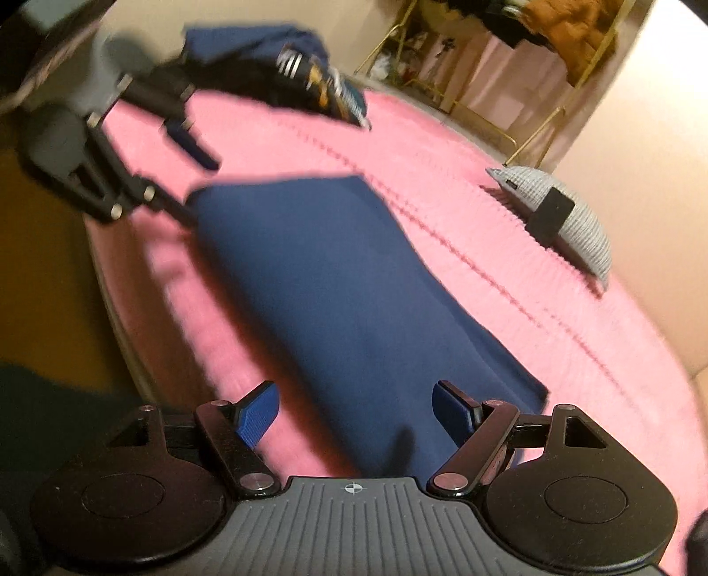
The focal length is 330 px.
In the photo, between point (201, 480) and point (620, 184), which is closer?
point (201, 480)

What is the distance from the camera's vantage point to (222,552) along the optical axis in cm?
3.9

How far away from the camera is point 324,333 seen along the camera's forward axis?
0.622 ft

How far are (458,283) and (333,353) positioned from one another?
23.2cm

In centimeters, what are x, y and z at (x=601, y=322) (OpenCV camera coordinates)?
(53.2, 2.8, 54.4)

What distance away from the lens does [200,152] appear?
9.39 inches

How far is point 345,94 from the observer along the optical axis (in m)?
0.697

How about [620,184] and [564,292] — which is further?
[620,184]

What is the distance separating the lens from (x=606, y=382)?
0.385m

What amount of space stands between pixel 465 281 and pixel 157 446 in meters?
0.370

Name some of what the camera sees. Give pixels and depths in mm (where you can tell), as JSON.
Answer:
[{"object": "smooth navy garment", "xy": [345, 284]}, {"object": "fuzzy ribbed pink blanket", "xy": [465, 186], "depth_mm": 690}]

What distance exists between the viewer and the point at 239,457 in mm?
65

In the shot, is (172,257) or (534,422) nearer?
(534,422)

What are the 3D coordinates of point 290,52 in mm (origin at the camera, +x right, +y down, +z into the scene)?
(-117, -535, 535)

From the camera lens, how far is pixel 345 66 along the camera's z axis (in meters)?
1.883

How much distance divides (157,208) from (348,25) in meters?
2.309

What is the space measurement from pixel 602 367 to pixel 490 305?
26.6cm

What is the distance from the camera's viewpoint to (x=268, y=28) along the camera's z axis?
1.645 ft
